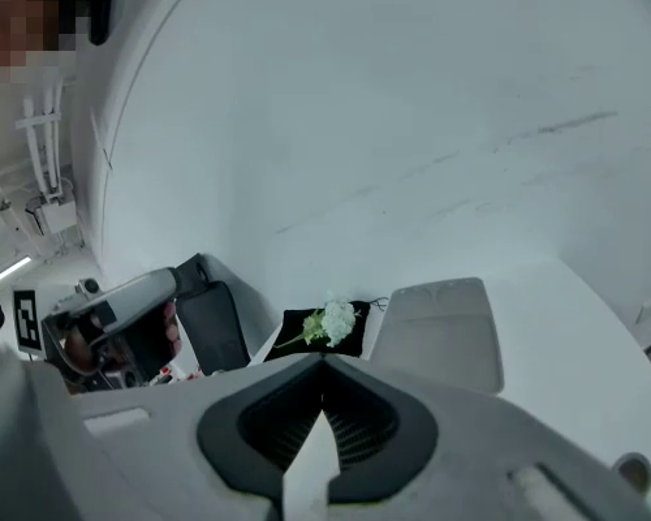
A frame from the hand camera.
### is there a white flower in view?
yes, there is

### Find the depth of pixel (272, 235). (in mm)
~617 millimeters.

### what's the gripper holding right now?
it doesn't look like it's holding anything.

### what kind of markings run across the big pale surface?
faint grey marble-like streaks

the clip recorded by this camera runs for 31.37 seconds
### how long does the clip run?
the clip runs for 31.37 seconds.

